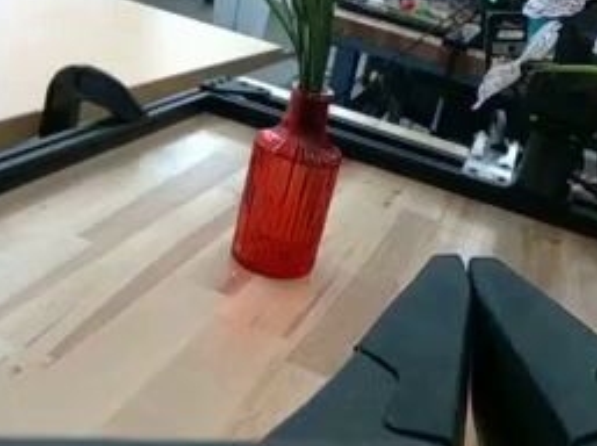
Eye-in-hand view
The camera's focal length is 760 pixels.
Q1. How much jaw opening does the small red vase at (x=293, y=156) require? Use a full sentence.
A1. The estimated width of the small red vase at (x=293, y=156) is 2.2 inches.

